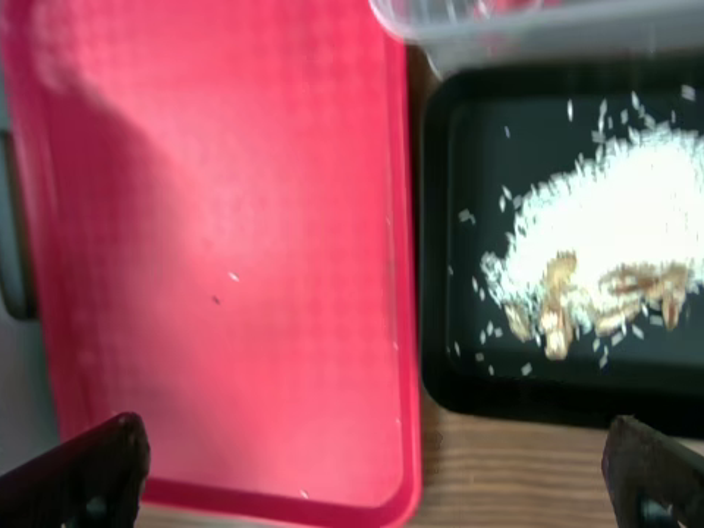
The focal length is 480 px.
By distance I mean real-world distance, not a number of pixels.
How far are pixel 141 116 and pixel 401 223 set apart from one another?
205 mm

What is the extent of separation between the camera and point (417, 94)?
0.913 ft

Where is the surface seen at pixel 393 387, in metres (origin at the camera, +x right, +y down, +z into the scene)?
(0.028, 0.083, 0.317)

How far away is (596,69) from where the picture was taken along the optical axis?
0.229 metres

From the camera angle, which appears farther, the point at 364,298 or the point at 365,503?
the point at 365,503

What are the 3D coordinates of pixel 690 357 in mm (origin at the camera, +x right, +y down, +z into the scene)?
(190, 52, 256)

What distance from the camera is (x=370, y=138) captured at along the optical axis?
29.6 cm

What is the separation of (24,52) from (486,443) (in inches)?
17.15

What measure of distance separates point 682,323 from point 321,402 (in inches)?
9.05

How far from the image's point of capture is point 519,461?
0.982ft

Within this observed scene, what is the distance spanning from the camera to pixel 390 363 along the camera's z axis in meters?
0.315

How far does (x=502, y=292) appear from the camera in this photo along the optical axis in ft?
0.930

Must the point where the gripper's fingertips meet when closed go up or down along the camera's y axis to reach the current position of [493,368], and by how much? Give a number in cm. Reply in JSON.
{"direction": "down", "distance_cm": 3.1}

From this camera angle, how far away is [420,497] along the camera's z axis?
30.8 cm

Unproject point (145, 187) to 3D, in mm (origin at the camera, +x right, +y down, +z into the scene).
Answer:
(-150, -56, 354)

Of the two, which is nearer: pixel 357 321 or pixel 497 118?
pixel 497 118

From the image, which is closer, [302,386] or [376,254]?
[376,254]

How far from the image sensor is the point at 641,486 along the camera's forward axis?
0.261 ft

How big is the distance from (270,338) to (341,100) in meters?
0.168

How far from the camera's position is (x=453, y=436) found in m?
0.311

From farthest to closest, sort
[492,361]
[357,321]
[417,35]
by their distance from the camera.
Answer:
[357,321]
[492,361]
[417,35]

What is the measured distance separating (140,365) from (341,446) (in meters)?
0.172

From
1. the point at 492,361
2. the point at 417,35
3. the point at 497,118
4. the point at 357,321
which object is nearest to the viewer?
the point at 417,35

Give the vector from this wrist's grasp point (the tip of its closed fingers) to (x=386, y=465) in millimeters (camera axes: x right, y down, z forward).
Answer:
(20, 105, 233)

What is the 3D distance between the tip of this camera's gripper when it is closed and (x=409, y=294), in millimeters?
193

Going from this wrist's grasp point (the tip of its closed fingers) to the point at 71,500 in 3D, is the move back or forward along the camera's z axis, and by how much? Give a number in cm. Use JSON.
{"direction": "back", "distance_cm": 2.0}

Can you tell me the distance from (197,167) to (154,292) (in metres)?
0.102
